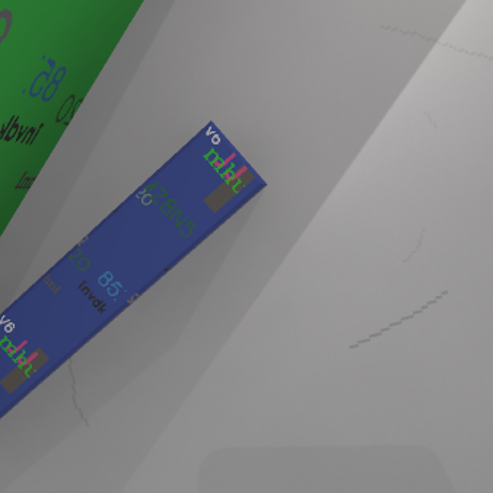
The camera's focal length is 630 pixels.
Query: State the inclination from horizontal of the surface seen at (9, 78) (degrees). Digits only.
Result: 90
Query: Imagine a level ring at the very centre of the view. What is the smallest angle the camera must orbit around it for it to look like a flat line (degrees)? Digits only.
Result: 84
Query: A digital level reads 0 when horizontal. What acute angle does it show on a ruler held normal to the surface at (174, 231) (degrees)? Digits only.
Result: 90
